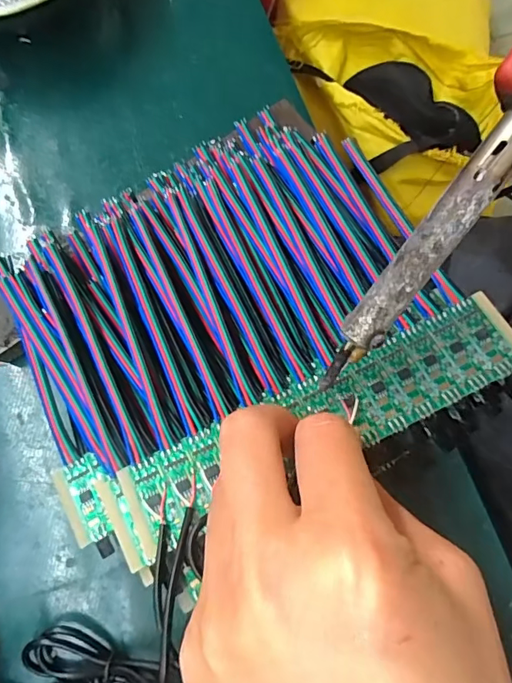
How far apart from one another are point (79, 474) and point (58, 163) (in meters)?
0.16

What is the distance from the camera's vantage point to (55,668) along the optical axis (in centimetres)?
19.2

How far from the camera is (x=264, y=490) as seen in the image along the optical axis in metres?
0.12

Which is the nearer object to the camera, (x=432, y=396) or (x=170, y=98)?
(x=432, y=396)

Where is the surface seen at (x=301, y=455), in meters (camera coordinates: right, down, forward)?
(0.012, 0.031, 0.133)

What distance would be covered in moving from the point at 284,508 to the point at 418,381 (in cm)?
9.6

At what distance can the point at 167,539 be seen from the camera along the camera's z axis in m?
0.17

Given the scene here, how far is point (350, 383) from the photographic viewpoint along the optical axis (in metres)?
0.19

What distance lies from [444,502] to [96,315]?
6.79 inches

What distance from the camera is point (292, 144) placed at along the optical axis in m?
0.21

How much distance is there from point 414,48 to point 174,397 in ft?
3.12

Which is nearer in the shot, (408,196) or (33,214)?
(33,214)

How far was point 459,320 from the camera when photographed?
7.86 inches

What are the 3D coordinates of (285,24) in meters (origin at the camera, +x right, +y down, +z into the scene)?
(0.060, -0.639, 0.881)

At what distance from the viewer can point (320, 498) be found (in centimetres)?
11.6

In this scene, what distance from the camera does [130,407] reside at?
18.7 cm

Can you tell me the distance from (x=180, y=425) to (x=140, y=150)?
14.9 centimetres

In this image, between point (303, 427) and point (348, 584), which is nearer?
point (348, 584)

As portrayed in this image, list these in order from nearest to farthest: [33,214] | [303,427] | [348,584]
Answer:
[348,584]
[303,427]
[33,214]

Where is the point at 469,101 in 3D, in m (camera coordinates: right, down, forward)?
(0.391, -0.444, 0.853)

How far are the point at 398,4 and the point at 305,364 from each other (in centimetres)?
124.0

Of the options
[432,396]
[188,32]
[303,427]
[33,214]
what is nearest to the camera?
[303,427]

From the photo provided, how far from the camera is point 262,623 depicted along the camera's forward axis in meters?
0.10
